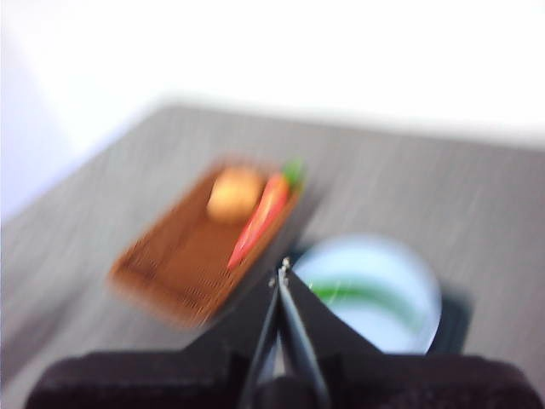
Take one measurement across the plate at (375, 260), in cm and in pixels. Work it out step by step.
Real size ≈ 21.0 cm
Edges: (322, 242), (435, 332)
Apparent size = √((435 - 322)² + (332 - 242)²) = 144 px
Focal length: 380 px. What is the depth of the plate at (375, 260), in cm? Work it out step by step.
Distance = focal length × real size / apparent size = 380 × 21.0 / 144 = 55.4 cm
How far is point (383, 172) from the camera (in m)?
0.71
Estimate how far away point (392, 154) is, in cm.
73.7
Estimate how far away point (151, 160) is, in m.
0.86
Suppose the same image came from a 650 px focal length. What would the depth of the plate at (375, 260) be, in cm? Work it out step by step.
Distance = focal length × real size / apparent size = 650 × 21.0 / 144 = 94.8 cm
